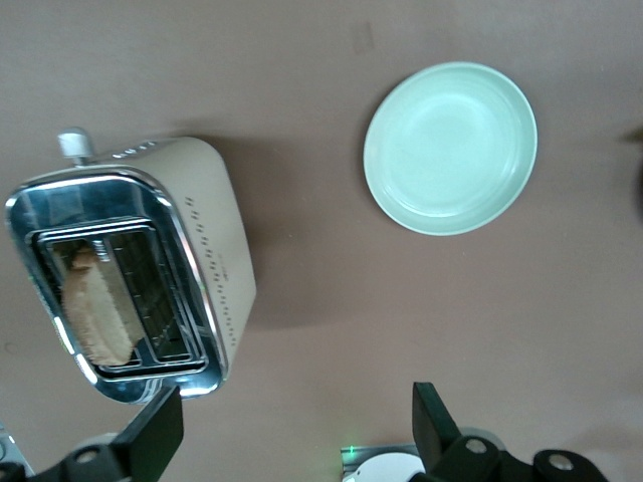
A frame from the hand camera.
width of the mint-green plate at <449, 148> ... 200mm
